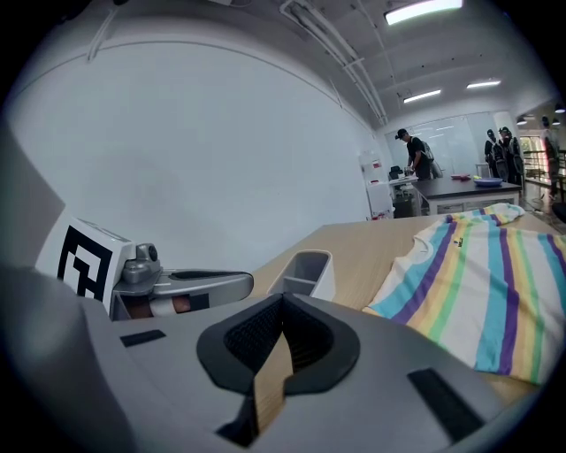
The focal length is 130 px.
The spot at 182,272 has a depth from the camera of 5 inches.
Out of the spot at 350,162 and the spot at 195,231, closest to the camera is the spot at 195,231.
As far as I can tell, the spot at 408,210 is 54 inches from the camera.
The depth of the spot at 228,165 is 19 inches.
Measured from the camera, the spot at 271,106 is 25 inches away.
From the viewpoint of this photo, the spot at 218,237 is 17 inches away.
The 3D distance between the spot at 350,162 and the spot at 218,237 comes to 59 inches.
